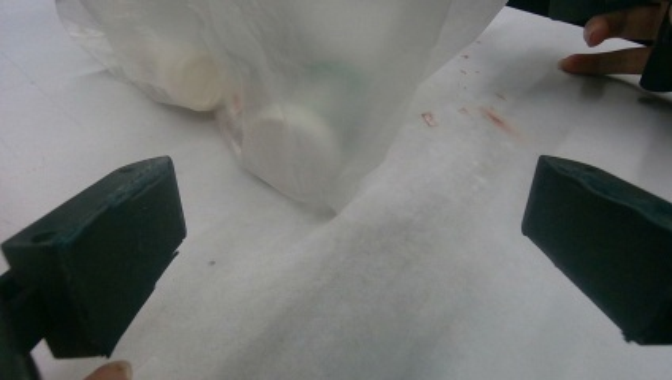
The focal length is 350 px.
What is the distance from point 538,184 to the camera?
3.16 inches

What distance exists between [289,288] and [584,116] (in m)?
0.227

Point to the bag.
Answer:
(300, 78)

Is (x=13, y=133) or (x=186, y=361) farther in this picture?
(x=13, y=133)

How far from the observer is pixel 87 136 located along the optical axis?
175mm

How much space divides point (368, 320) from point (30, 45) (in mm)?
287

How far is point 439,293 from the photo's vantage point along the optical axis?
13.3 cm

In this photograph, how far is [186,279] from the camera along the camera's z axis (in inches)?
5.06

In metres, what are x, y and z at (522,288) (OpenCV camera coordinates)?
(0.074, 0.039, 0.137)

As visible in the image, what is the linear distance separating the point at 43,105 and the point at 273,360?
0.192m

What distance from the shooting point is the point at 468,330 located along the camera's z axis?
4.89 inches

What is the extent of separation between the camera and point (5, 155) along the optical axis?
0.162 metres

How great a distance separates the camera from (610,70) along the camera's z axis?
0.267 metres

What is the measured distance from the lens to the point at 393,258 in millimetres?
142

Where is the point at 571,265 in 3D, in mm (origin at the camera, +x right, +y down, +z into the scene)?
(50, 16, 73)

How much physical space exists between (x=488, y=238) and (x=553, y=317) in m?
0.039

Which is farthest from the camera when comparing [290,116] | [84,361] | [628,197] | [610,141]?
[610,141]

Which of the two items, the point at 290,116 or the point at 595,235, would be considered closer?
the point at 595,235
